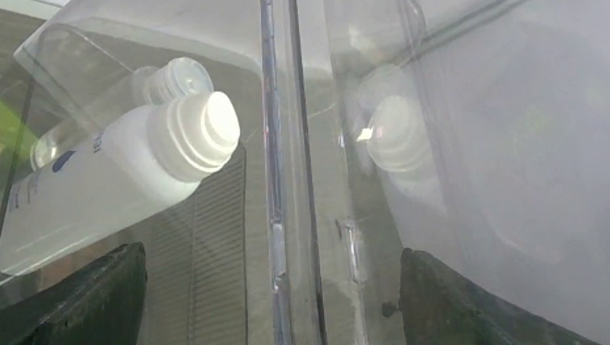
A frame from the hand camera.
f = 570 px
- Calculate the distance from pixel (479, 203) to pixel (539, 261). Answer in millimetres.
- About 128 millimetres, straight-line.
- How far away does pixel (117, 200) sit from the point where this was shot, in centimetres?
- I'd say 23.2 centimetres.
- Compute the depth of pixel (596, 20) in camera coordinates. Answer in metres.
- I'd say 0.885 metres.
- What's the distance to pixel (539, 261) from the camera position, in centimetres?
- Looks like 89.8 centimetres.
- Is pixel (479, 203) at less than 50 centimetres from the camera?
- No
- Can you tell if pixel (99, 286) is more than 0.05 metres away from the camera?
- Yes
